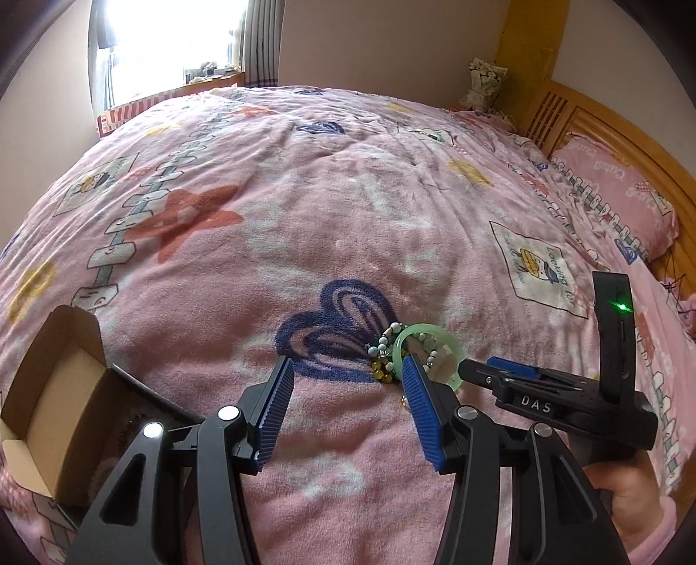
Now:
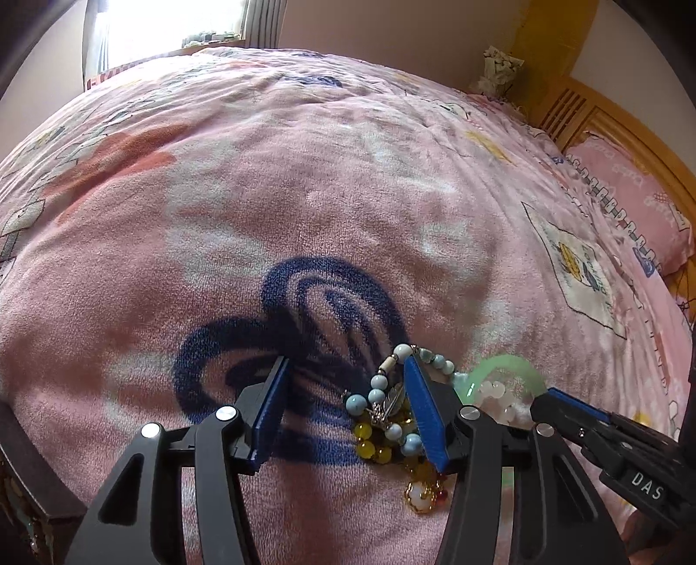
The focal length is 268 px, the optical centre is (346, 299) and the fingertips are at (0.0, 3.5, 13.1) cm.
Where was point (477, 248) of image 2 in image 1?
[442, 264]
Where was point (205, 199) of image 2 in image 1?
[275, 248]
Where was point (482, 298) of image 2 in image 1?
[444, 295]
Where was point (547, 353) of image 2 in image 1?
[492, 326]
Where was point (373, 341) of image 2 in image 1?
[378, 320]
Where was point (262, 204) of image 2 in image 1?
[310, 250]
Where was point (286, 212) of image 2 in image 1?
[325, 255]
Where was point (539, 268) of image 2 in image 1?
[492, 272]
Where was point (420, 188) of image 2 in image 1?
[405, 227]
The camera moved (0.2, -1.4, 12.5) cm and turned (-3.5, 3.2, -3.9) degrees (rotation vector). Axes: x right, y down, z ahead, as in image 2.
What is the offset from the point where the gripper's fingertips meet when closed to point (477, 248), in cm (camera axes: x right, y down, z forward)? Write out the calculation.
In image 1: (442, 264)
Lens distortion: too large to triangulate
Estimated depth ~ 18.2 cm
Right of the camera ~ 9.9 cm
Down from the camera ~ -3.8 cm
Offset = (right, down, depth) - fingertips = (9.9, -3.8, 18.2) - (0.0, 3.5, 13.1) = (9.9, -7.3, 5.1) cm
If I closed now, would that point be between the fingertips? no
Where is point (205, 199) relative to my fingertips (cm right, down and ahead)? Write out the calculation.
In image 1: (275, 248)
Lens distortion: too large to triangulate
Estimated depth ~ 14.3 cm
Right of the camera ~ -8.8 cm
Down from the camera ~ -6.2 cm
Offset = (right, down, depth) - fingertips = (-8.8, -6.2, 14.3) - (0.0, 3.5, 13.1) = (-8.8, -9.7, 1.2) cm
If I closed now, would that point be between the fingertips? no
